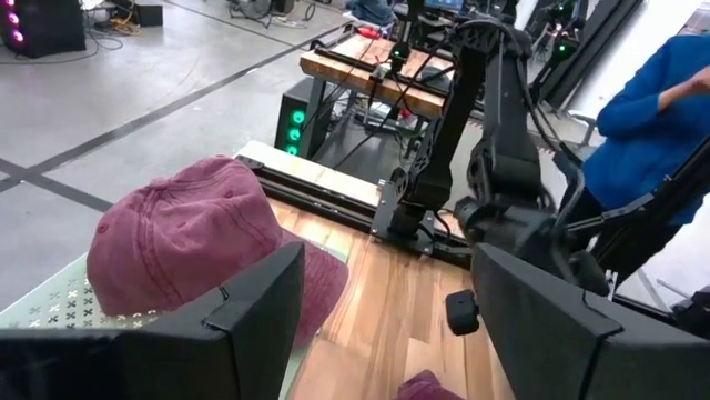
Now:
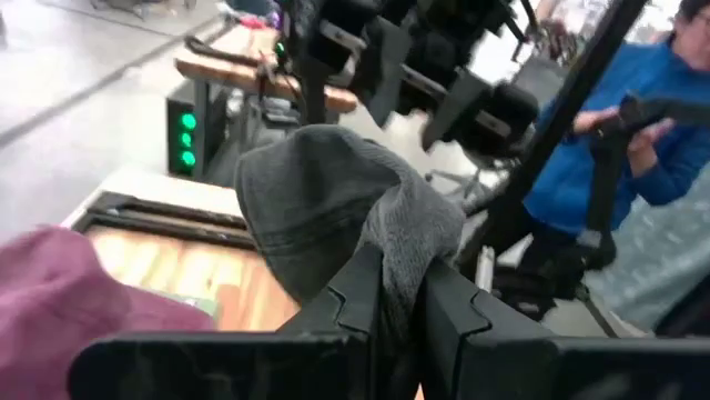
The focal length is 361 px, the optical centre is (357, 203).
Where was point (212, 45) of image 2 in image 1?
[332, 49]
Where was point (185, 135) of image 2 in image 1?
[294, 130]
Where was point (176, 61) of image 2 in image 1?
[301, 59]
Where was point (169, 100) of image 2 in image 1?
[284, 97]
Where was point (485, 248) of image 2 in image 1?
[609, 272]
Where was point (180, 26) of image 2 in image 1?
[298, 36]
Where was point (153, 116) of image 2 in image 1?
[267, 110]
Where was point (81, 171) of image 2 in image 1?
[203, 151]
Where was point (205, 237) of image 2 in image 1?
[321, 209]
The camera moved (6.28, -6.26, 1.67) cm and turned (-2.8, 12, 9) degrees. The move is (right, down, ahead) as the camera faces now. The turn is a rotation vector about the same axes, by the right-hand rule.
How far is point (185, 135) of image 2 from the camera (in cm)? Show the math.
In image 1: (294, 130)
Lens distortion: small
With the camera's turn undone = (294, 130) rotated by (2.8, -12, -9) degrees = (198, 124)
Disparity in x = 198 − 185 = 13 px
Pixels from centre = 198 − 357 = -159 px
Depth = (focal length × move right − pixels from centre × move ahead) ÷ disparity = (361 × 6.28 − (-159) × 1.67) ÷ 13 = (2267.08 − (-265.53)) ÷ 13 = 2532.61 ÷ 13 = 194.8 cm
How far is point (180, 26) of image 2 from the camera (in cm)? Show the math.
In image 1: (298, 36)
Lens distortion: small
With the camera's turn undone = (298, 36) rotated by (2.8, -12, -9) degrees = (184, 20)
Disparity in y = 20 − 26 = -6 px, too small to triangulate
Depth by eye ≈ 425.1 cm
